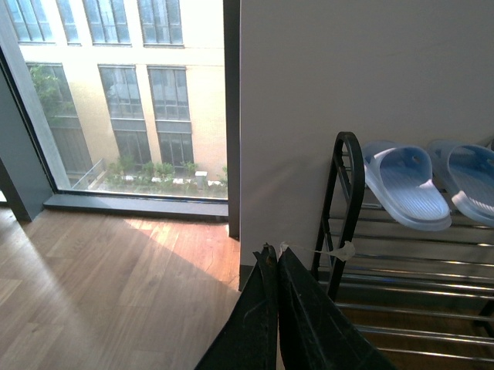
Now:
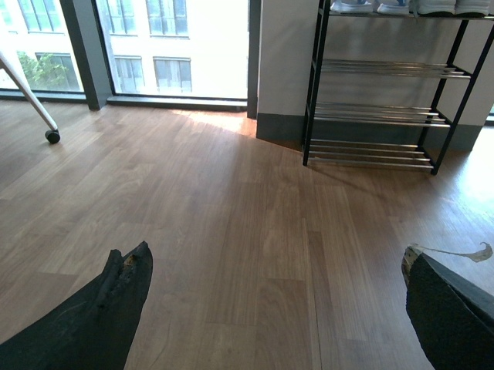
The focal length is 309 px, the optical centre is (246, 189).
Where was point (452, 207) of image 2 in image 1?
hidden
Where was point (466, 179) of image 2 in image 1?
hidden
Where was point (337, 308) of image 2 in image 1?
hidden
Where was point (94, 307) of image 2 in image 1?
on the gripper
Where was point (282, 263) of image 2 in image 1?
hidden
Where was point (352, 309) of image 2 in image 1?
hidden
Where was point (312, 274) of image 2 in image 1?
hidden
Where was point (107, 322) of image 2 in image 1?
on the gripper
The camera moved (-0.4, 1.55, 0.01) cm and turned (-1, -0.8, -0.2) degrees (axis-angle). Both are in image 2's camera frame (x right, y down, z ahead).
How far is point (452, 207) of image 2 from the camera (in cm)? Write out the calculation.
In image 1: hidden, so can't triangulate
Depth by eye ~ 96.7 cm
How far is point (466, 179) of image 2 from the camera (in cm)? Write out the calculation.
In image 1: hidden, so can't triangulate
Depth by eye ~ 110.7 cm
